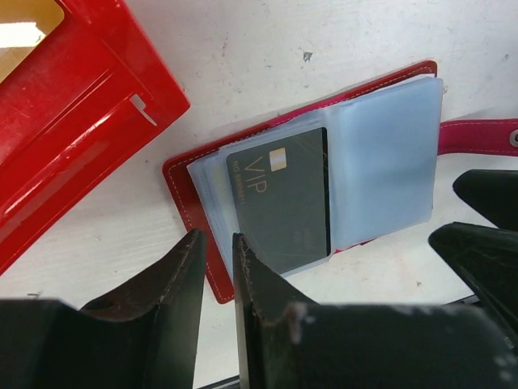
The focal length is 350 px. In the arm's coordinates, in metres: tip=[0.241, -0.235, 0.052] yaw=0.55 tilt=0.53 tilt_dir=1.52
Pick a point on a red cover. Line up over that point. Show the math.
Red cover: at (477, 137)
Spot straight below the gripper: (199, 204)
Gap right in the picture ≈ 0.168 m
Gap up in the picture ≈ 0.022 m
Picture right, in the arm's axes = (cos(yaw), sin(yaw)) = (cos(0.55), sin(0.55)) = (0.853, 0.523)
Picture up, in the arm's axes = (-sin(yaw), cos(yaw)) = (-0.523, 0.853)
Move = gap right · picture right + gap up · picture up = 0.168 · (0.853, 0.523) + 0.022 · (-0.523, 0.853) = (0.132, 0.107) m
Target = tip + move = (0.241, -0.235) + (0.132, 0.107) = (0.373, -0.128) m
Distance to move = √(0.132² + 0.107²) = 0.170 m
Already lined up (within 0.02 m)? 0.170 ≥ 0.02, so no
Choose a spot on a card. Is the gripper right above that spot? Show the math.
Card: at (278, 170)
Spot straight below the gripper: (199, 204)
Gap right in the picture ≈ 0.041 m
Gap up in the picture ≈ 0.015 m
Picture right, in the arm's axes = (cos(yaw), sin(yaw)) = (cos(0.55), sin(0.55)) = (0.853, 0.523)
Picture up, in the arm's axes = (-sin(yaw), cos(yaw)) = (-0.523, 0.853)
Move = gap right · picture right + gap up · picture up = 0.041 · (0.853, 0.523) + 0.015 · (-0.523, 0.853) = (0.027, 0.034) m
Target = tip + move = (0.241, -0.235) + (0.027, 0.034) = (0.268, -0.201) m
Distance to move = √(0.027² + 0.034²) = 0.043 m
Lined up (within 0.02 m)? 0.043 ≥ 0.02, so no
